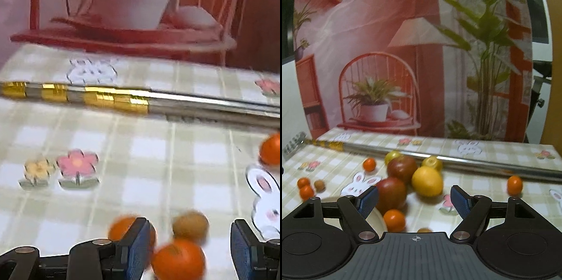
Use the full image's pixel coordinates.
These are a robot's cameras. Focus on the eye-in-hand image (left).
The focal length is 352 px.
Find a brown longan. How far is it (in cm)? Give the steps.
Pixel: (190, 225)
Opposite edges: (172, 220), (208, 231)
Size in pixels = √((208 − 172)² + (231 − 220)²) = 38 px
True size ≈ 3.0 cm
Depth = focal length × true size ÷ size in pixels = 352 × 3.0 ÷ 38 = 27.8 cm
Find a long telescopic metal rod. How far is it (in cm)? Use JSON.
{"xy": [148, 101], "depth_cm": 40.4}
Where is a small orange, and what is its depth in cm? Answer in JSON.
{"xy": [178, 267], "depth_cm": 23.9}
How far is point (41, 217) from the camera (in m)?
0.286
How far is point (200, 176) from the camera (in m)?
0.350
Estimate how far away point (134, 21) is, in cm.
65.8
